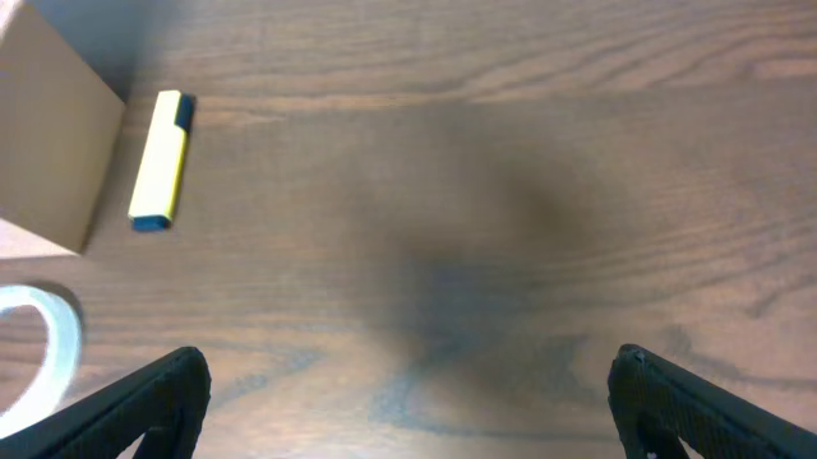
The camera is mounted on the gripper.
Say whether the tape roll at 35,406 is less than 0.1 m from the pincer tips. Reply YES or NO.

NO.

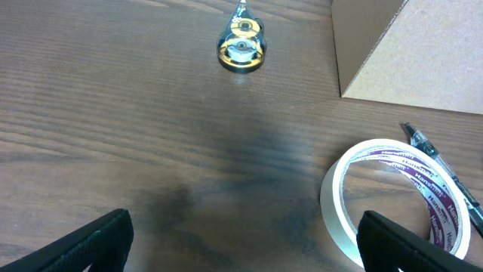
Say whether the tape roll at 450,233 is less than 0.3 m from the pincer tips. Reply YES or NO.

YES.

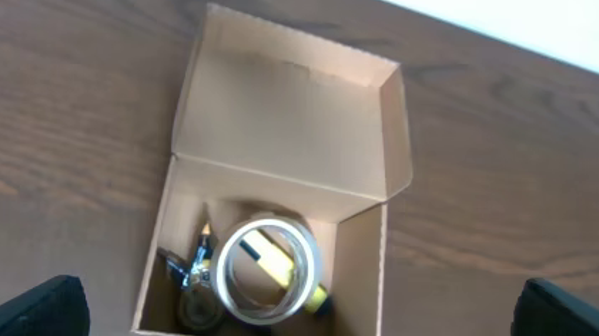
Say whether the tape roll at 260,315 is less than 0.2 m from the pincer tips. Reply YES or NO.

NO.

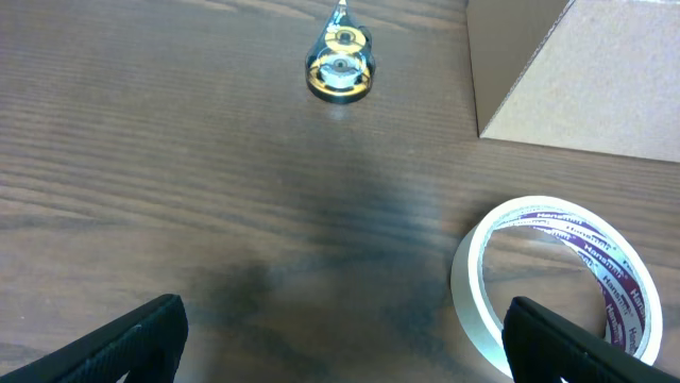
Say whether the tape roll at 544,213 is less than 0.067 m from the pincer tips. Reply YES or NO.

NO.

